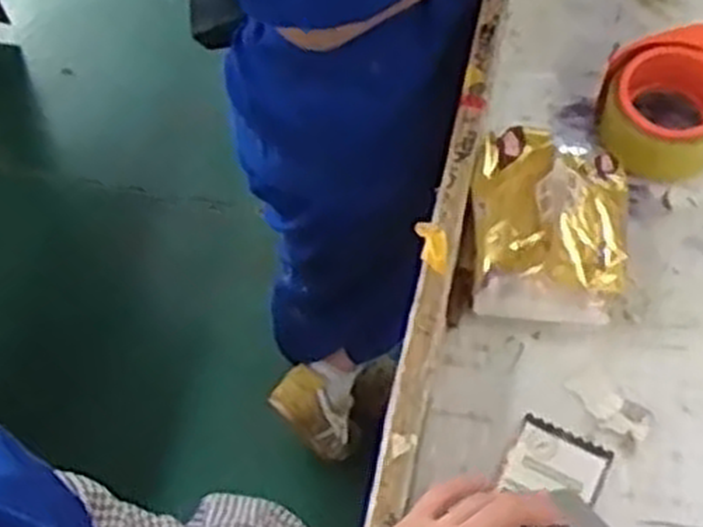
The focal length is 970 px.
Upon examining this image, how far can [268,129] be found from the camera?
0.858 m

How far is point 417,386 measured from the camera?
0.599 m

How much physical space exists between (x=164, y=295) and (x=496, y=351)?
135.1cm

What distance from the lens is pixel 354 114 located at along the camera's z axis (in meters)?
0.821

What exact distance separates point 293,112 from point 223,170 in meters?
1.373

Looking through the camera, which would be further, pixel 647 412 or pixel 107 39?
pixel 107 39

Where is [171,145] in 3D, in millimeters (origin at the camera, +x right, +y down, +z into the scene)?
(-398, -263, 2151)

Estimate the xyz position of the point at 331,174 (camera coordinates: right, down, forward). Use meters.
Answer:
(-0.018, -0.080, 0.876)

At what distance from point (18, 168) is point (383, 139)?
1.350 metres

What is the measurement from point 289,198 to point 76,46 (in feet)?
4.366

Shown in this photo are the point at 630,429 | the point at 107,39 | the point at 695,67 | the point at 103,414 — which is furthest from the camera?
the point at 107,39

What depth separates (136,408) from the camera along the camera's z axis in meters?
1.835

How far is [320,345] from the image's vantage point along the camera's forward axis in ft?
4.488

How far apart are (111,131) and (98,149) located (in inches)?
2.02

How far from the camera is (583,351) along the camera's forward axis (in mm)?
687

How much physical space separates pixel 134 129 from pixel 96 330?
469 millimetres

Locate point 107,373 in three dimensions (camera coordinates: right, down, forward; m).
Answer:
(-0.473, 0.213, 1.877)

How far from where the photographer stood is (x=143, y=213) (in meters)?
1.997

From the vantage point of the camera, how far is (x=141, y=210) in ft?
6.559

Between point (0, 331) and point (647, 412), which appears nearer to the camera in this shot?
point (647, 412)

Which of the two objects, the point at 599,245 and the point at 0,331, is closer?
the point at 599,245

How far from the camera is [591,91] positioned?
0.822 metres

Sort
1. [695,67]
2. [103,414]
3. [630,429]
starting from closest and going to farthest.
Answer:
[630,429]
[695,67]
[103,414]
